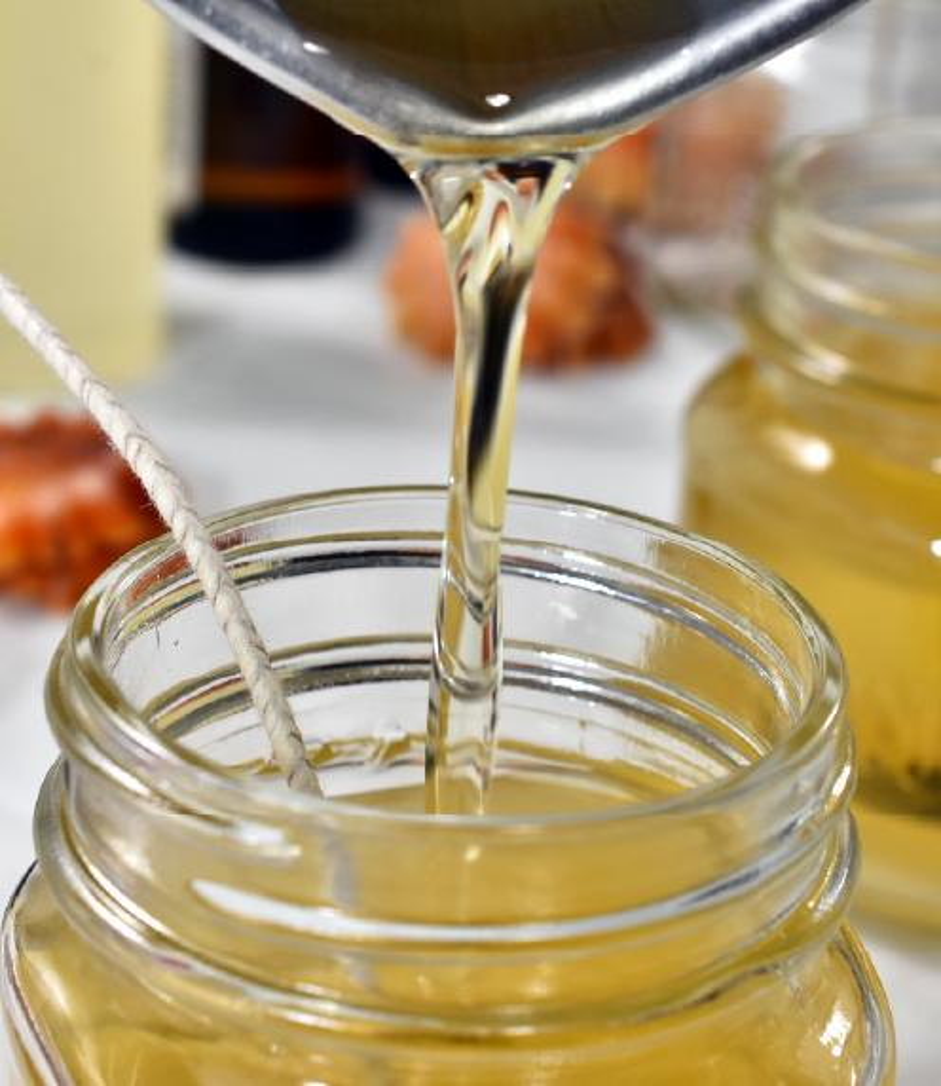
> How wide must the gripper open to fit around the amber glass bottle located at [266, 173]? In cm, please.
3.5 centimetres
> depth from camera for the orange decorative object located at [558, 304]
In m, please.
0.497 metres
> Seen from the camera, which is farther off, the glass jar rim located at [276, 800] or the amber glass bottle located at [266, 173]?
the amber glass bottle
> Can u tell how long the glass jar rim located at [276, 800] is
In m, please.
0.071 metres
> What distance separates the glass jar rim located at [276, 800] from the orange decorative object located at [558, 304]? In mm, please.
207 millimetres
